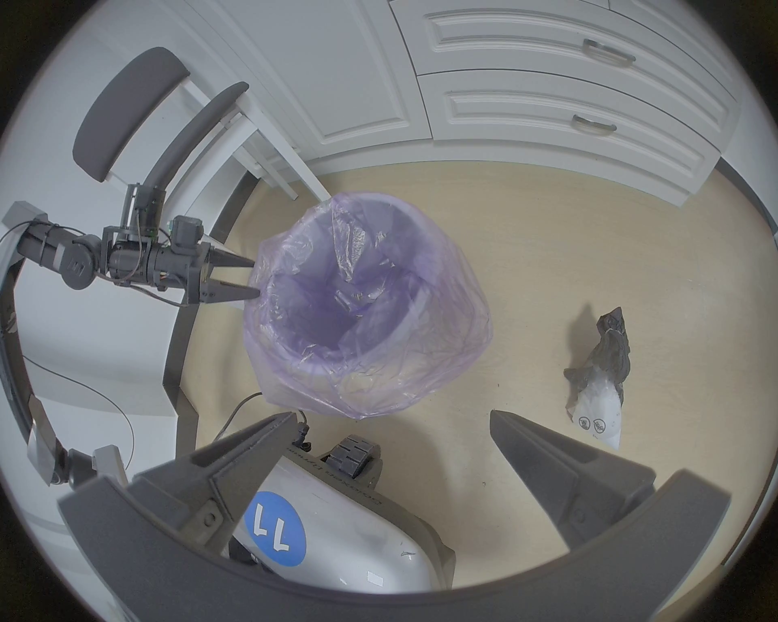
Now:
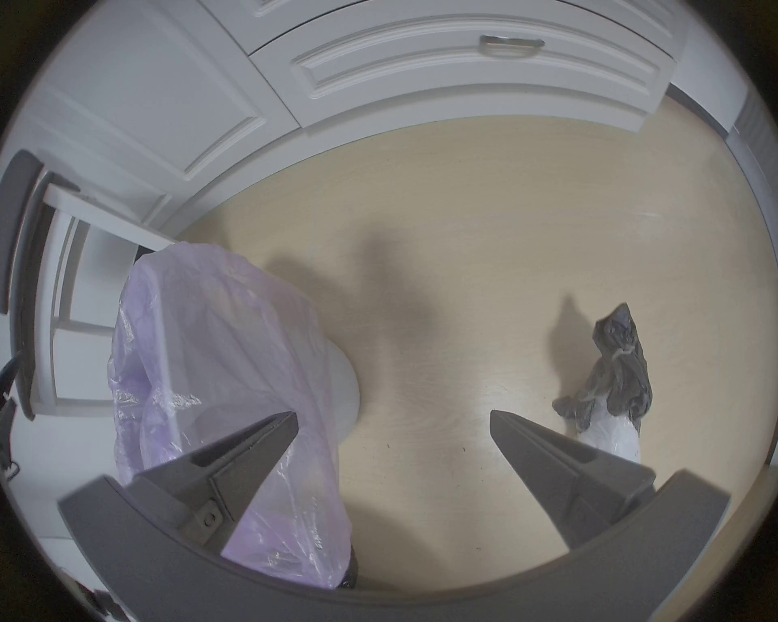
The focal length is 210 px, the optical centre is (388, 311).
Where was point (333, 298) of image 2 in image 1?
hidden
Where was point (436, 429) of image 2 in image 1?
[482, 365]
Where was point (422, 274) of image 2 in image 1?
[497, 264]
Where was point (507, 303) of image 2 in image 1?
[547, 296]
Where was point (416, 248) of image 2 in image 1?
[497, 247]
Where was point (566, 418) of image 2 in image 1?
[571, 381]
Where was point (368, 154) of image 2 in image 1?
[475, 174]
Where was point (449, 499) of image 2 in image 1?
[476, 424]
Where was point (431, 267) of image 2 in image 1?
[504, 261]
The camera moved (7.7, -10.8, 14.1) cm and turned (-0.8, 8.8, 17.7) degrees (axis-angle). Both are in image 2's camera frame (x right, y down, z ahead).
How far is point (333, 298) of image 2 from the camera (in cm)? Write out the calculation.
Match in image 1: hidden, so can't triangulate
Estimated depth ≈ 32.1 cm
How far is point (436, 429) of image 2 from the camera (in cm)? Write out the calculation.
Match in image 1: (482, 365)
Lens distortion: too large to triangulate
Estimated depth ≈ 24.7 cm
